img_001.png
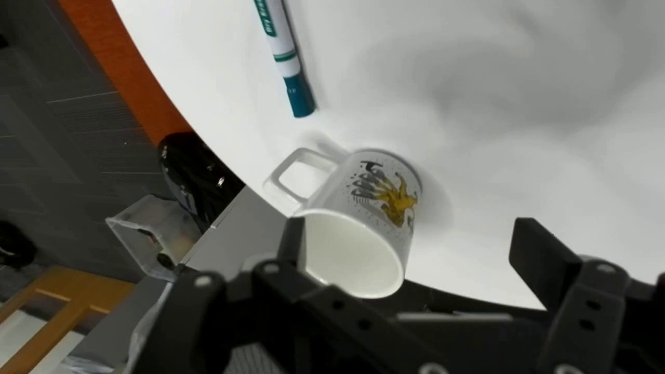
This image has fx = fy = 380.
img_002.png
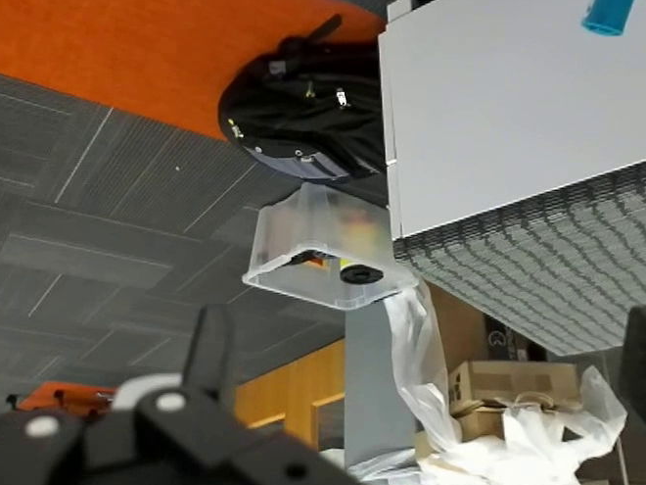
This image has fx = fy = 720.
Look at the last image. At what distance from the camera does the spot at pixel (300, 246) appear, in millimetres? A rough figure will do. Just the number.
2106
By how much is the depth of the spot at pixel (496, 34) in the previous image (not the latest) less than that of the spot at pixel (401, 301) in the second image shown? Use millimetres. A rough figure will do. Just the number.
2187
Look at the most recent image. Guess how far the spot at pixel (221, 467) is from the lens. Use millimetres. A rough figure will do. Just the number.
92
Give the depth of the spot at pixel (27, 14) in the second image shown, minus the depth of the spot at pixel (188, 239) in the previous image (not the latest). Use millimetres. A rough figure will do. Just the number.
-498
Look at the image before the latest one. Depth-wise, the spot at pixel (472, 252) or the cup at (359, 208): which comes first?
cup at (359, 208)
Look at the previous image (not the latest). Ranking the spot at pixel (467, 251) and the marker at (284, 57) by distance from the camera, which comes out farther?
spot at pixel (467, 251)
